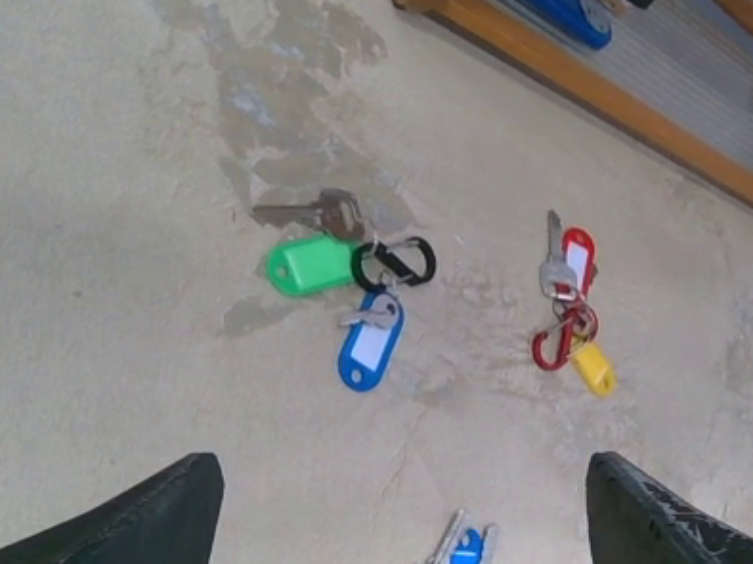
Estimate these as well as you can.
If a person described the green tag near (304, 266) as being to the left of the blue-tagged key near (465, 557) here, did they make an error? no
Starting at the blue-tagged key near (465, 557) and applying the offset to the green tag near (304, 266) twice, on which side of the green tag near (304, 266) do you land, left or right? left
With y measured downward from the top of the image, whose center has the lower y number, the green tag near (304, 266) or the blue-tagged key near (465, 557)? the green tag
